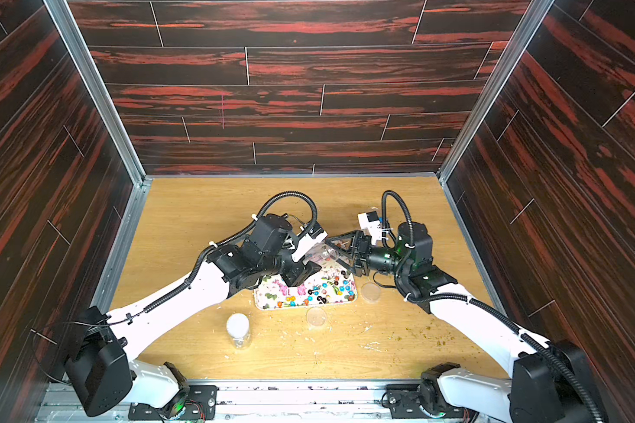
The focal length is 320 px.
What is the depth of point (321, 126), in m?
1.056
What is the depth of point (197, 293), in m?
0.494
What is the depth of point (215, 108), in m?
1.004
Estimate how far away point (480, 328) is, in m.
0.501
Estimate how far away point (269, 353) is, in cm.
82.6
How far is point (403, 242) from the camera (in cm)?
63.3
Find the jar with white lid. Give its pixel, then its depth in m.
(238, 324), 0.762 m
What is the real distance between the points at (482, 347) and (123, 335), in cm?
54.3
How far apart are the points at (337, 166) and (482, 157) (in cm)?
47.2
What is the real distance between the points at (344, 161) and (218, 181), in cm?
48.1
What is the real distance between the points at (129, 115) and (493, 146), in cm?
115.0
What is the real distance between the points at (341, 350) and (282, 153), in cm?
67.3
